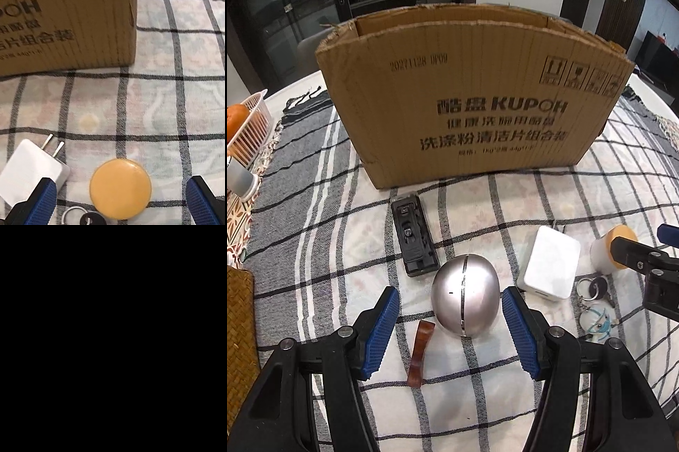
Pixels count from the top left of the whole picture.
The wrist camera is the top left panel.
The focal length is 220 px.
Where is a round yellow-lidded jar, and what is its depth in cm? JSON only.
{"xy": [120, 189], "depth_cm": 13.3}
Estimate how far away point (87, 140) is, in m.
0.184
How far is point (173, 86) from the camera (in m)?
0.195
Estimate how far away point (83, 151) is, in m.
0.181
